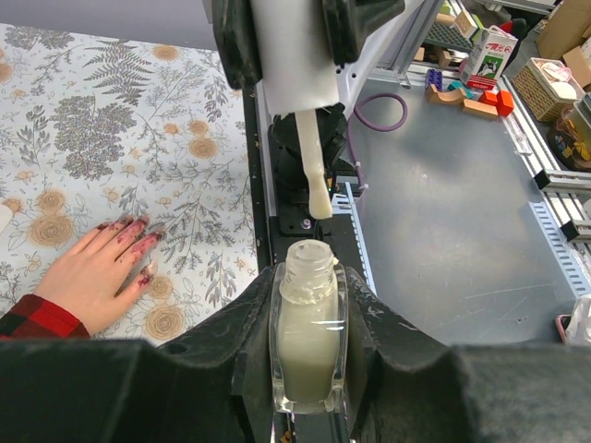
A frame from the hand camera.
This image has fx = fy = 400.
1. Need depth of point (297,321) from the camera. (Unit: millimeters)
100 mm
2. between point (379,50) and point (217,135) which is further from camera
Point (217,135)
3. What is the distance between the camera and point (424,53), in millimeters?
856 mm
4. Given point (455,227) and point (582,170), return the one farther from the camera.
Point (582,170)
5. please estimate depth for point (390,295)
(Unit: millimeters)
520 mm
6. how far between point (582,170) and point (297,321)
(Unit: millimeters)
2656 mm
